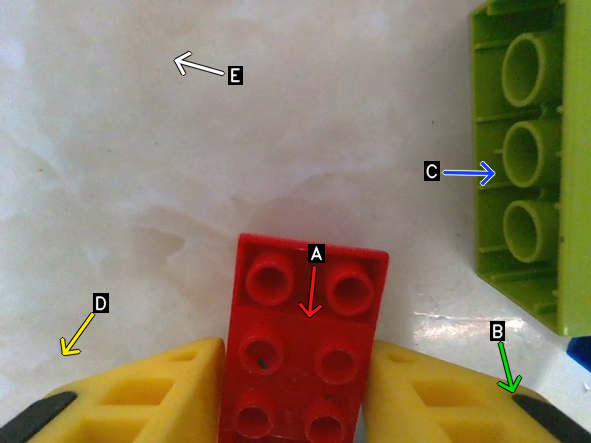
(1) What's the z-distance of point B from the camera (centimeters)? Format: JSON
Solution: {"estimate_cm": 6.5}
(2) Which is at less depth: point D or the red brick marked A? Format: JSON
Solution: {"estimate": "red brick marked A"}
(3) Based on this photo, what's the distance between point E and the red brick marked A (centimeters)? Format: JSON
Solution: {"estimate_cm": 6.6}
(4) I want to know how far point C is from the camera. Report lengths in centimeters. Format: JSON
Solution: {"estimate_cm": 8.6}
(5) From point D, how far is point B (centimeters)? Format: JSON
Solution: {"estimate_cm": 11.2}
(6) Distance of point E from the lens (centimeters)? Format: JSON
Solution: {"estimate_cm": 8.5}
